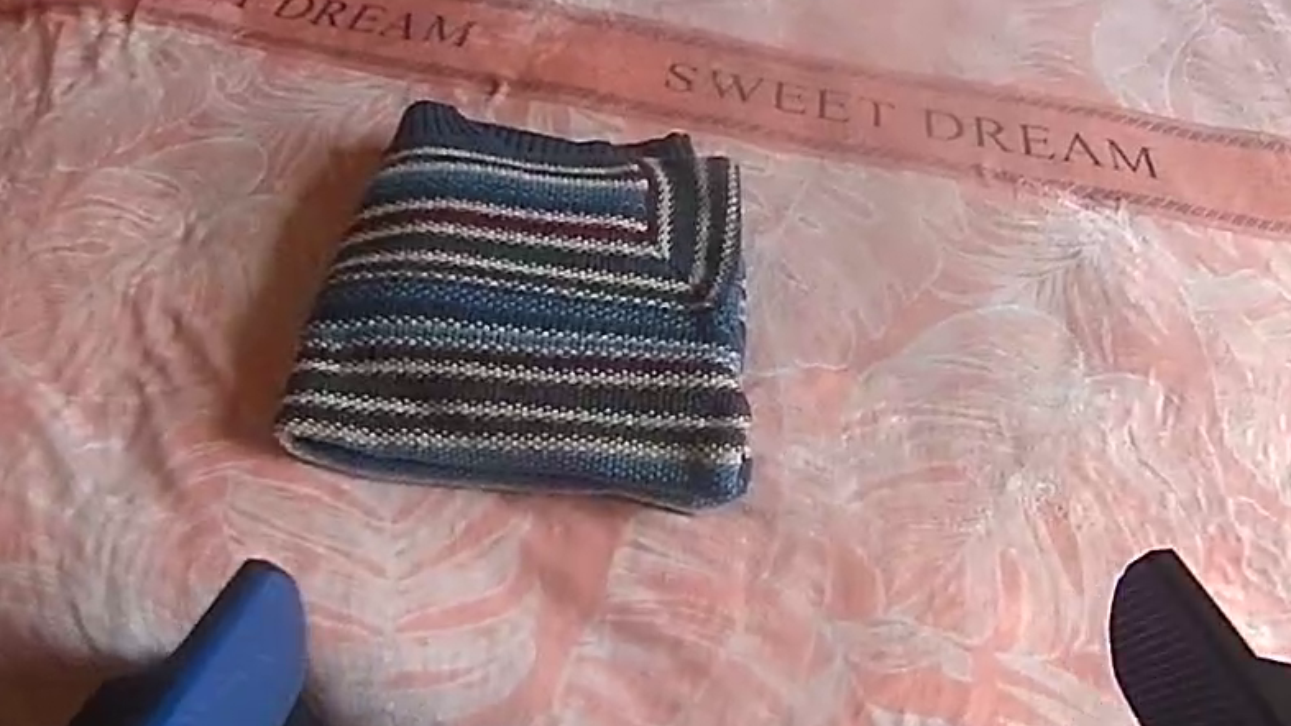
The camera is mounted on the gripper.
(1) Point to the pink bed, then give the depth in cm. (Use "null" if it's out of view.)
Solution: (1037, 468), 56.7 centimeters
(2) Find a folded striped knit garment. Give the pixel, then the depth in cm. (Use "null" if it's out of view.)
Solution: (536, 329), 54.3 centimeters
